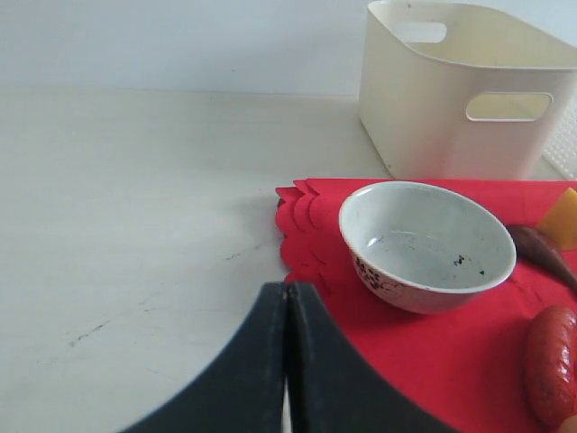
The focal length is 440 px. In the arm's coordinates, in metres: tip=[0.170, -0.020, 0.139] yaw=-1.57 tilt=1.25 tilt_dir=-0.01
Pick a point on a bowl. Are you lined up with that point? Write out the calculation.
Bowl: at (425, 244)
Going straight down, the gripper lands: below the picture
Offset right in the picture ≈ 0.122 m
Offset up in the picture ≈ 0.191 m
Picture right, in the arm's axes = (cos(yaw), sin(yaw)) = (cos(-1.57), sin(-1.57)) = (0.001, -1.000)
Picture up, in the arm's axes = (-sin(yaw), cos(yaw)) = (1.000, 0.001)
Move = offset right × picture right + offset up × picture up = 0.122 × (0.001, -1.000) + 0.191 × (1.000, 0.001) = (0.191, -0.122) m
New position = tip + move = (0.170, -0.020) + (0.191, -0.122) = (0.361, -0.142) m
Length of the move = √(0.191² + (-0.122)²) = 0.227 m
Lined up (within 0.02 m)? 0.227 ≥ 0.02, so no
